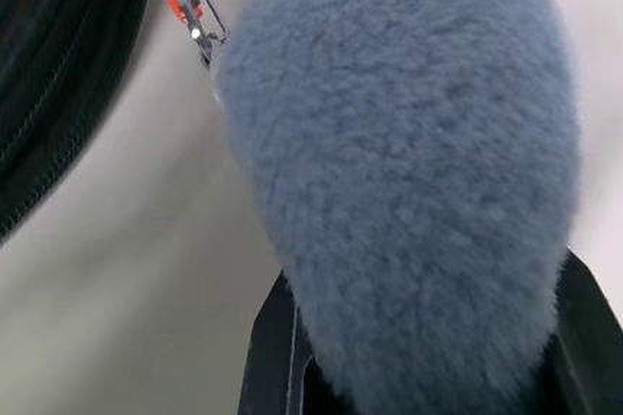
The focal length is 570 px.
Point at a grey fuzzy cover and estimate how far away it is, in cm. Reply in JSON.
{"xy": [395, 81], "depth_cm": 5.9}
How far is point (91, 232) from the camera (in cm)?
11.2
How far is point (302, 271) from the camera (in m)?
0.060
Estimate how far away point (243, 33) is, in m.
0.068
